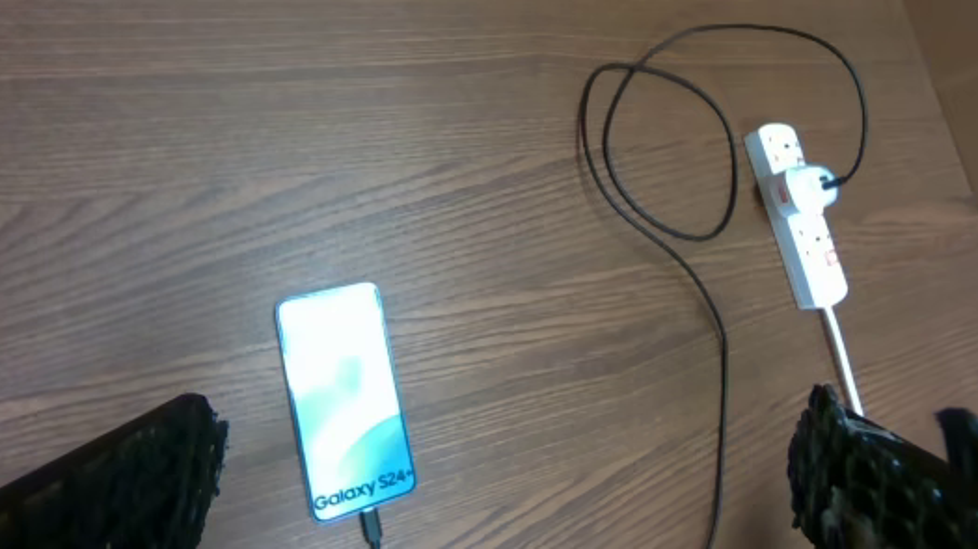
The side-to-side move that centers the gripper on the phone is 131 mm left.
Projected onto the approach axis, the distance from the fingertips to the phone comes to 279 mm.
